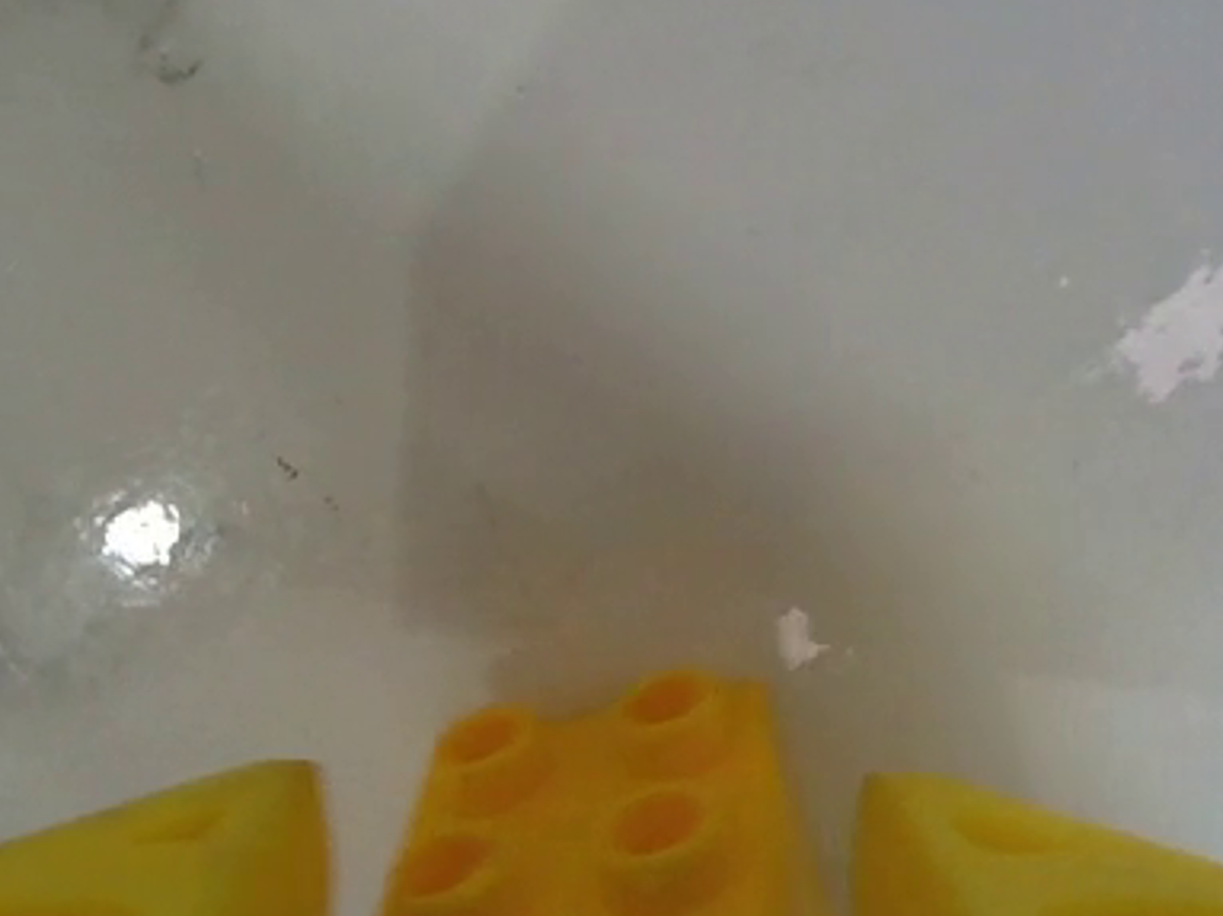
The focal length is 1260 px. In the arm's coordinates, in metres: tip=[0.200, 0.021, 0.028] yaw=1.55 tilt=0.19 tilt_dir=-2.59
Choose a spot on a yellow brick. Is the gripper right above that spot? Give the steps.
Yellow brick: pixel (598, 911)
Where the gripper would land: (595, 833)
Offset right in the image ≈ 0.001 m
Offset up in the image ≈ -0.001 m
Image right, in the arm's axes = (cos(yaw), sin(yaw)) = (cos(1.55), sin(1.55)) = (0.021, 1.000)
Image up, in the arm's axes = (-sin(yaw), cos(yaw)) = (-1.000, 0.021)
Move = offset right × image right + offset up × image up = 0.001 × (0.021, 1.000) + (-0.001) × (-1.000, 0.021) = (0.001, 0.001) m
Target = tip + move = (0.200, 0.021) + (0.001, 0.001) = (0.201, 0.022) m
Length of the move = √(0.001² + 0.001²) = 0.001 m
Lined up (within 0.02 m)? 0.001 < 0.02, so yes
